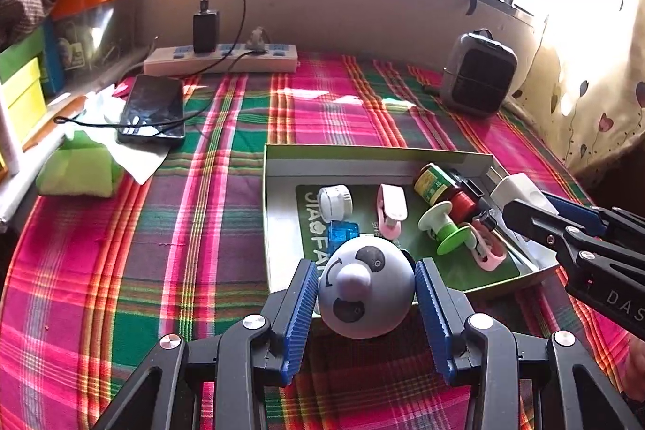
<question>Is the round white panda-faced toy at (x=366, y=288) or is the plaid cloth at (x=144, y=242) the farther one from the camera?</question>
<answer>plaid cloth</answer>
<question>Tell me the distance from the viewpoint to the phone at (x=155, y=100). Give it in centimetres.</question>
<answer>25.7</answer>
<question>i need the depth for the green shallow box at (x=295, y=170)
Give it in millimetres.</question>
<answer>246</answer>
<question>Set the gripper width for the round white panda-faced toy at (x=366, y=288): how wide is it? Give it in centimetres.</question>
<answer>3.8</answer>
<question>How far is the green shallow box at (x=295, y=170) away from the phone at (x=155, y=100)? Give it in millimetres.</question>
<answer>202</answer>
